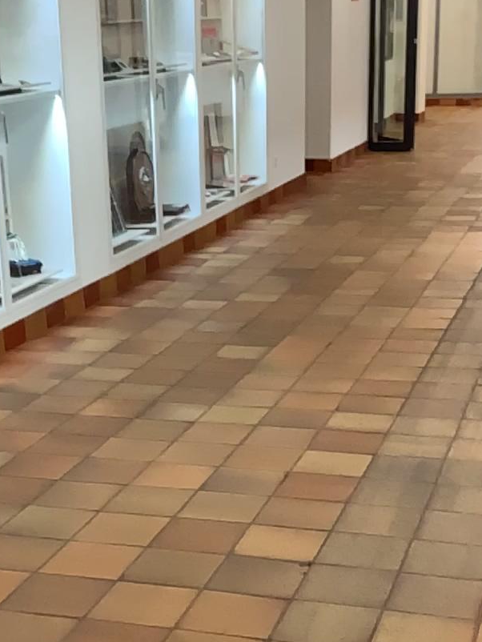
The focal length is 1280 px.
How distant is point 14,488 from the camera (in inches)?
164

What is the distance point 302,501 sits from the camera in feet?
13.2

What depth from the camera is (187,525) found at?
12.6ft

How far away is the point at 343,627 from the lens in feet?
10.4
